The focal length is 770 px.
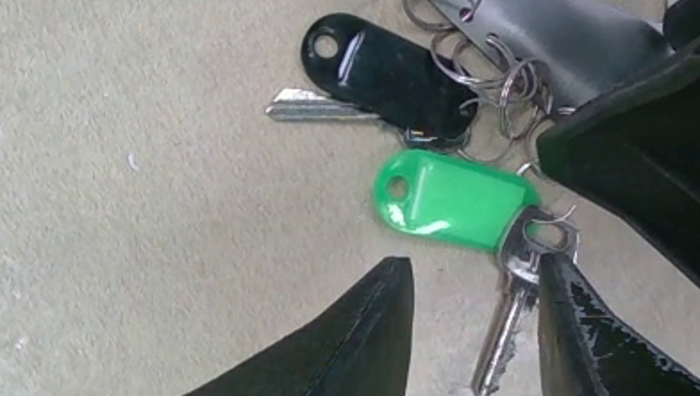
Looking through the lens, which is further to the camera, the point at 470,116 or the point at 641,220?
the point at 470,116

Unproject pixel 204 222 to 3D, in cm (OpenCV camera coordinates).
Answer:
(-3.3, 0.5, 19.5)

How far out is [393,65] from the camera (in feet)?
0.660

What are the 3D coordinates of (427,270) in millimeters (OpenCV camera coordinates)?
(21, 19, 205)

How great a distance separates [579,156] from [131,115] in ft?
0.345

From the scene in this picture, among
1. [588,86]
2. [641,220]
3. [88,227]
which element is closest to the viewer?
[641,220]

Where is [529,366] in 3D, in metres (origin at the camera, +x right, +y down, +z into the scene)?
(0.050, 0.047, 0.210)

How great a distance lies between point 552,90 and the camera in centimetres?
21.3

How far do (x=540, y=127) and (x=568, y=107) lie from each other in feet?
0.035

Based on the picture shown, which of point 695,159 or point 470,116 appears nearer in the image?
point 695,159

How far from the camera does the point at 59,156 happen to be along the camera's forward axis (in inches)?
7.44

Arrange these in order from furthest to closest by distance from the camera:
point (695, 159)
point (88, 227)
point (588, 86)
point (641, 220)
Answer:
point (588, 86)
point (88, 227)
point (641, 220)
point (695, 159)

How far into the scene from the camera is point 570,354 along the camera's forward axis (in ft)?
0.308

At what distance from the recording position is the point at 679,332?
0.220m

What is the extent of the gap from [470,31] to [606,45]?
44 millimetres

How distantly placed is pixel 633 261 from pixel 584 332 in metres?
0.129

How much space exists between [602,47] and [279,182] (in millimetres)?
101

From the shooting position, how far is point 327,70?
198 mm

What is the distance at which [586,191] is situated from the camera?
0.590 feet

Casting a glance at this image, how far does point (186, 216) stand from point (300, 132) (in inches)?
1.31

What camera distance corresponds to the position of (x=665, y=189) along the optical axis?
0.520ft

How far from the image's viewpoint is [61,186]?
0.189 m

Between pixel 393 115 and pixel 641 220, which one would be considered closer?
pixel 641 220
